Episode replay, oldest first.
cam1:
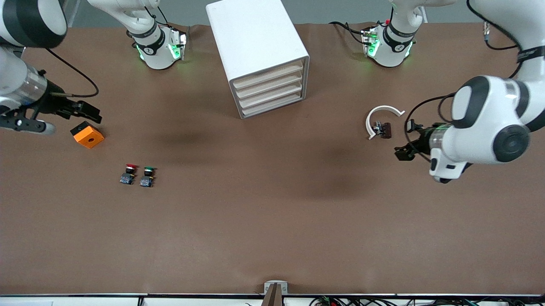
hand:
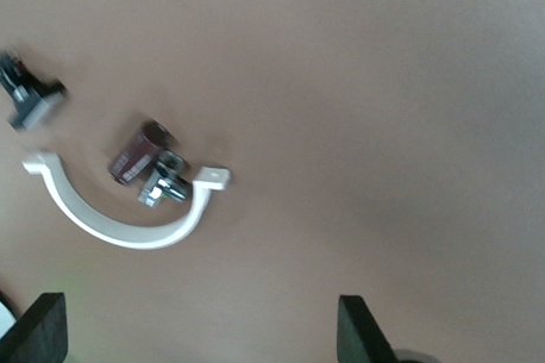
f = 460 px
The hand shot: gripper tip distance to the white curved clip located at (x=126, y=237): 12.6 inches
